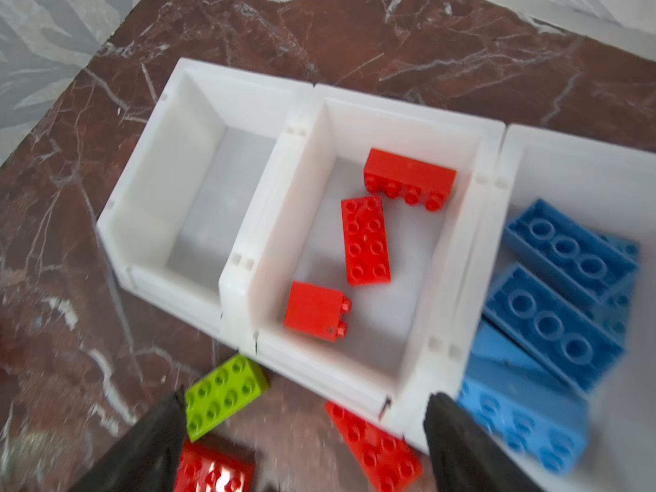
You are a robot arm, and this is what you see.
Which side of the small red lego at pixel (x=397, y=175), left or right from the camera's view, can a gripper come in from sideways with no risk of bumping the lime green brick at pixel (x=224, y=391)? -> right
After turning the picture upside down, would the lime green brick at pixel (x=224, y=391) end up nearer the bottom edge than the studs-up brick at pixel (x=363, y=210)? -> no
Suppose a half-photo thumbnail must include the lime green brick at pixel (x=224, y=391). Which half, left or right, should it show? -> left
